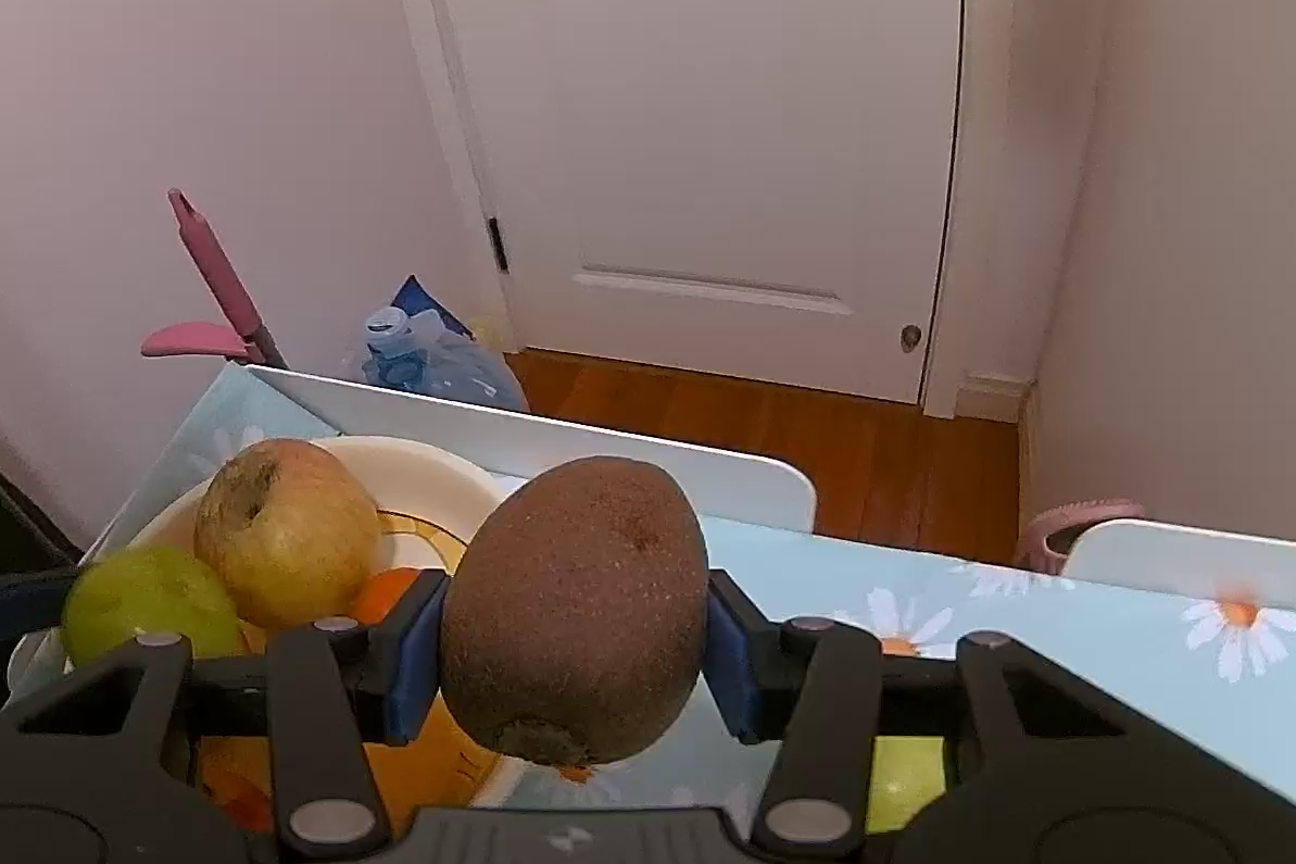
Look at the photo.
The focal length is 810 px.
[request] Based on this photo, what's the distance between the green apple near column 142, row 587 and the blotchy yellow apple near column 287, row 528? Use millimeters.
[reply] 72 millimeters
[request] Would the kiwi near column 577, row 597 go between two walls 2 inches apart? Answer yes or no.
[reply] yes
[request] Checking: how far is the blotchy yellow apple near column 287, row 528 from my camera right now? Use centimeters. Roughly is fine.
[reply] 26 centimeters
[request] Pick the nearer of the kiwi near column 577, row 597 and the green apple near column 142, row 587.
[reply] the kiwi
